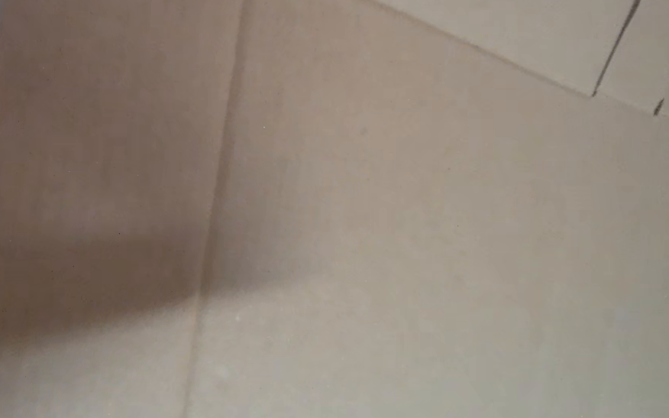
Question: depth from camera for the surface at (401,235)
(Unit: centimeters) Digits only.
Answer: 15.5

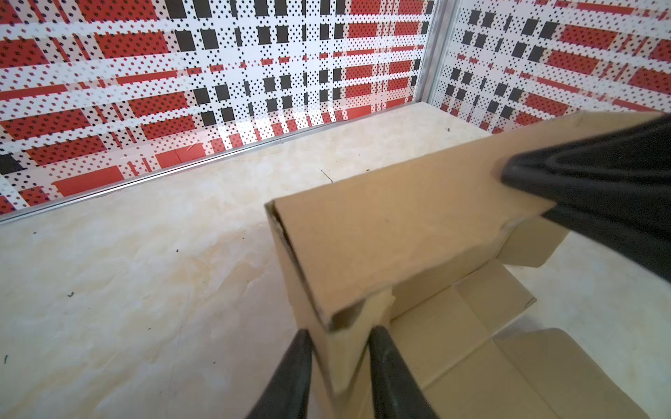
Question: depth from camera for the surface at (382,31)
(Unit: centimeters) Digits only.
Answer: 47.4

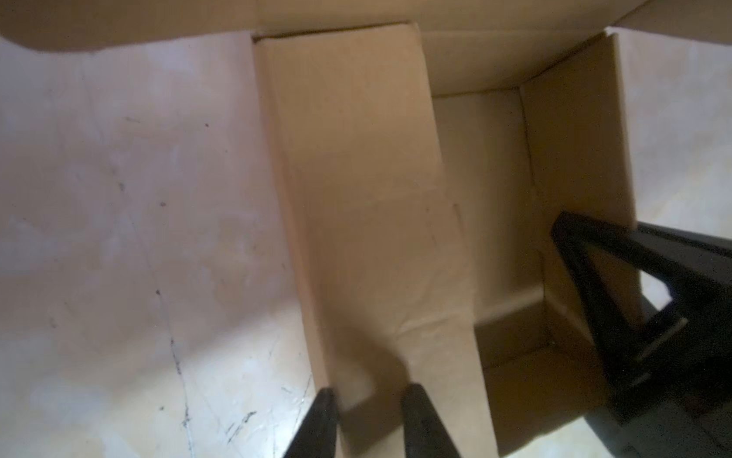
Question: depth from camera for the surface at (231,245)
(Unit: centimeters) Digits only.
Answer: 13.4

